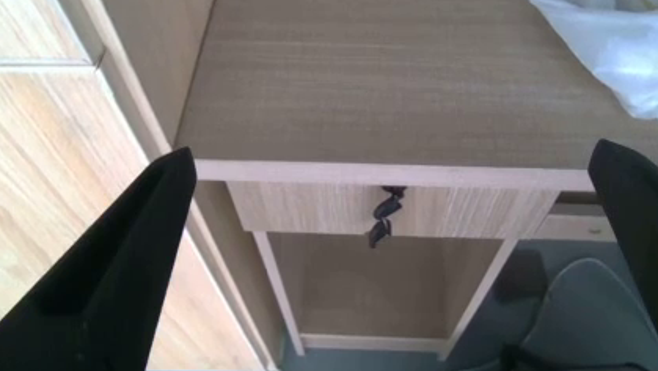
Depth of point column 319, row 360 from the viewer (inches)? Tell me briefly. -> Depth: 39.9 in.
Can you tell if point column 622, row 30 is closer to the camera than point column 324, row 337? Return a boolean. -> True
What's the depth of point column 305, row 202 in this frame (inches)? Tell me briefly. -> I'd say 18.5 in.
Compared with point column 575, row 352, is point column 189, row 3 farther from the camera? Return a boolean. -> False
